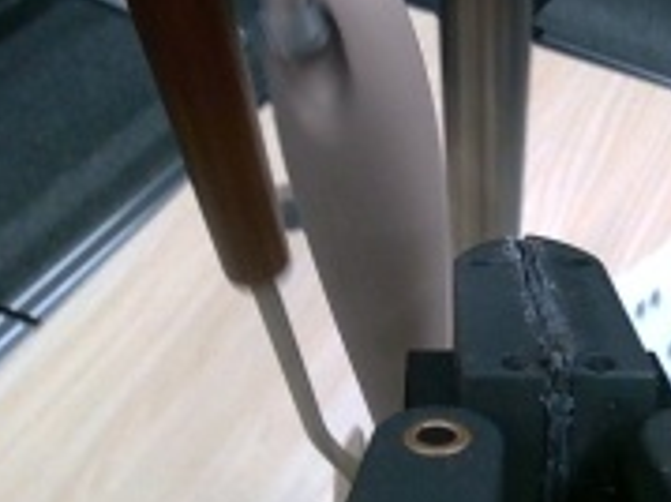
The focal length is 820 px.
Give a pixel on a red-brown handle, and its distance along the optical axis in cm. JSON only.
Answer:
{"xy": [170, 31], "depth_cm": 11.8}

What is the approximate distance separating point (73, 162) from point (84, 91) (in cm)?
22.0

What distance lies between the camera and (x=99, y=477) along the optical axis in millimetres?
497

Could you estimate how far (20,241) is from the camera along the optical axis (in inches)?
62.95

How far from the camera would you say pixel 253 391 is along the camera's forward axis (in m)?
0.519

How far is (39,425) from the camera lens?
52.7 centimetres

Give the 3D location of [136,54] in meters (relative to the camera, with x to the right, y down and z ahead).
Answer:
(-0.438, -0.445, 1.919)

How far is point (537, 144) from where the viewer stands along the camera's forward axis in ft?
2.023

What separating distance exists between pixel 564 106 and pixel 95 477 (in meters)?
0.432

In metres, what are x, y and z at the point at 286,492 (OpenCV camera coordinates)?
(-0.026, 0.138, 0.472)

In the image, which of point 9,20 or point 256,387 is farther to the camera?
point 9,20

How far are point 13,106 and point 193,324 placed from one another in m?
1.471

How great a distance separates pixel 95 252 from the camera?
155.4cm

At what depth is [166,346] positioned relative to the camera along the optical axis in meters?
0.549

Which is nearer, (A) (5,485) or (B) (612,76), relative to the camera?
(A) (5,485)

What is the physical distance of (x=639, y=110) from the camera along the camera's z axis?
2.050 ft

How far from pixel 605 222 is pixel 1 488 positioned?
41.9cm

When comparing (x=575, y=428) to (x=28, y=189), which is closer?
(x=575, y=428)
